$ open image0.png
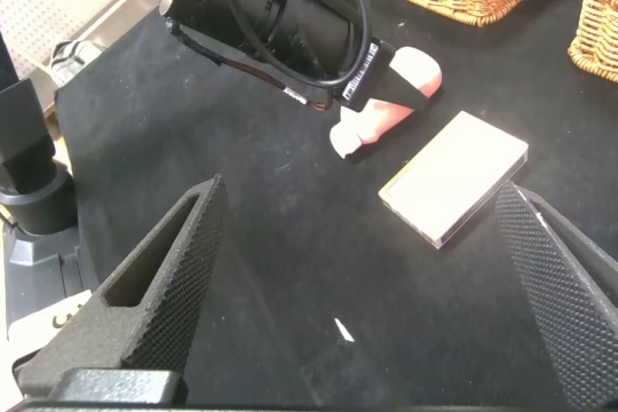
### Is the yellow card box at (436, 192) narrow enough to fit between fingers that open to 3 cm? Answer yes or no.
no

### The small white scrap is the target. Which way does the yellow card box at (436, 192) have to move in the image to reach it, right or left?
left

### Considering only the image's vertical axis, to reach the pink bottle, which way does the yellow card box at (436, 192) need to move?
up

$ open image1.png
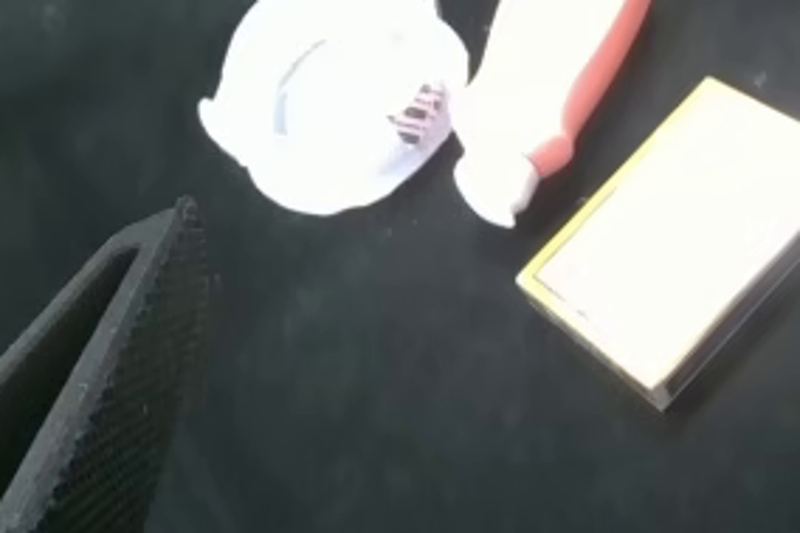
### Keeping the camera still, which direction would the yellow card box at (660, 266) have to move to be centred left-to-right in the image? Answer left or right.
left

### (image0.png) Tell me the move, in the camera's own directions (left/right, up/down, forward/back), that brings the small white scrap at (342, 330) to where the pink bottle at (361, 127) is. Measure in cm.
right by 1.7 cm, up by 15.9 cm, forward by 5.1 cm

